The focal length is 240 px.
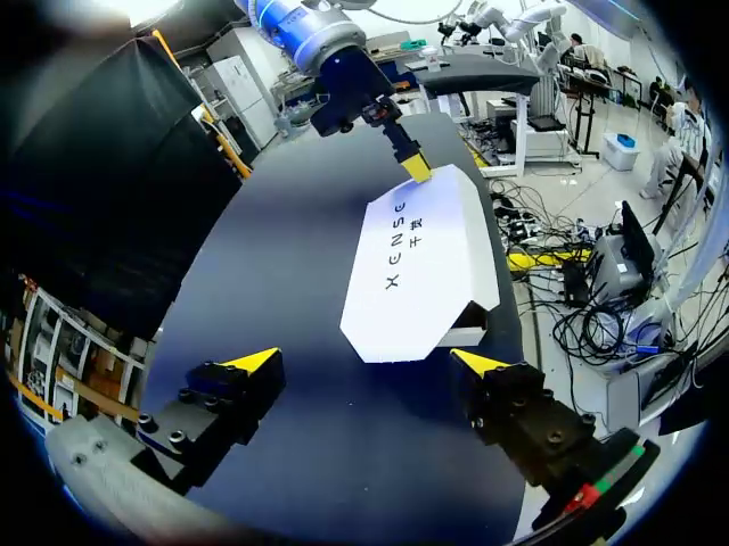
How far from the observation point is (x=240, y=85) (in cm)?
280.7

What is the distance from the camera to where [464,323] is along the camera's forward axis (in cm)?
21.6

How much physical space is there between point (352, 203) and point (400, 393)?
0.324m

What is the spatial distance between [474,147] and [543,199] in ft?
2.411

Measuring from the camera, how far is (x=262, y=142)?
137.66 inches

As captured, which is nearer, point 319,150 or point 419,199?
point 419,199

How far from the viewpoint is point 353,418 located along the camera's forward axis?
0.710ft

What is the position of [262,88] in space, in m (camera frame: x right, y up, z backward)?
(-1.956, 3.384, -3.285)

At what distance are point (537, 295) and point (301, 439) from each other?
101.2 centimetres

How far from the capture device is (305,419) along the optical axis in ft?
0.744

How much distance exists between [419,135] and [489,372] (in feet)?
1.874

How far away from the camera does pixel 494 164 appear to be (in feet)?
4.794

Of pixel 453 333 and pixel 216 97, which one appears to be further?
pixel 216 97

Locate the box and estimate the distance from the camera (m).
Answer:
(423, 256), 0.212 m

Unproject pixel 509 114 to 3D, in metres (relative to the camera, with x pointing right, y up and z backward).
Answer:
(1.156, 1.238, -1.394)

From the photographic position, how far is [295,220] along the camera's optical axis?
1.489 feet

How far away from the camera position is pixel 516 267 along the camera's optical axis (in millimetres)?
961
